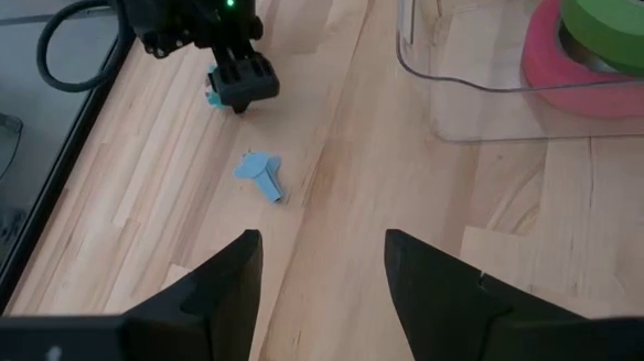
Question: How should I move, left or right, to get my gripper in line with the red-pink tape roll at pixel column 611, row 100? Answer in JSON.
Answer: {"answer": "right"}

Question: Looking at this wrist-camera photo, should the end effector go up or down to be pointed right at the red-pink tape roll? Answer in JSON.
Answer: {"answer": "up"}

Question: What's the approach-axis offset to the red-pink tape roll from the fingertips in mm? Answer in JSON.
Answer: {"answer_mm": 146}

